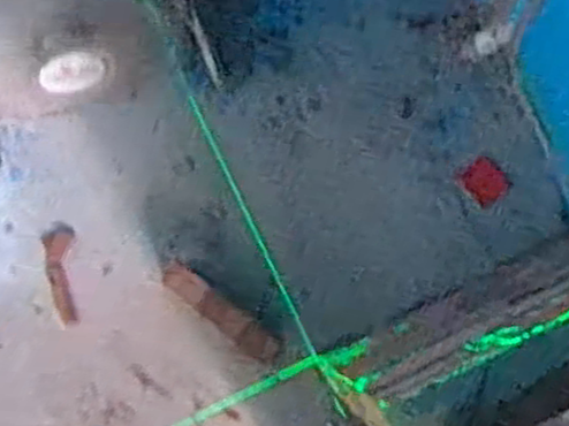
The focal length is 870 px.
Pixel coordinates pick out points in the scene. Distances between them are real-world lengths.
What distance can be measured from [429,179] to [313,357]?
36.8cm

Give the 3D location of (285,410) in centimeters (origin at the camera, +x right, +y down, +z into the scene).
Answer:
(0.1, 32.0, 142.3)

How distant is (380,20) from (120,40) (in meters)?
0.451

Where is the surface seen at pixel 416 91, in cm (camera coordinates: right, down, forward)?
(23.2, -21.4, 151.0)

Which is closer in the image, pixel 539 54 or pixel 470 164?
pixel 539 54

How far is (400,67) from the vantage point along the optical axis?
149.9cm

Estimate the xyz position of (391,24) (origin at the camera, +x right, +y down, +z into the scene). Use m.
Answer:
(0.185, -0.327, 1.484)

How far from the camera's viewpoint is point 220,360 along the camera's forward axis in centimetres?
143.0

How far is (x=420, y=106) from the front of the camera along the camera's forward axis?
1.513 m

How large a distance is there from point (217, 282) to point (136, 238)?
0.151 meters

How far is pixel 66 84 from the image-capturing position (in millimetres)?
1297

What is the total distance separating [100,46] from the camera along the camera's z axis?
1.315 metres

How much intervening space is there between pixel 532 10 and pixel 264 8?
17.42 inches

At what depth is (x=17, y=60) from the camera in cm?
126.5

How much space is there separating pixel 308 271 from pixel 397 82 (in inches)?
14.45

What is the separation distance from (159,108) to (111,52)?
12.7 cm

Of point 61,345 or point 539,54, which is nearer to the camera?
point 539,54

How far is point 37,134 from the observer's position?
1.370m

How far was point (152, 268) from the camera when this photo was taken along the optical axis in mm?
1435

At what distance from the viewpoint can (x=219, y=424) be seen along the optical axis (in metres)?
1.427
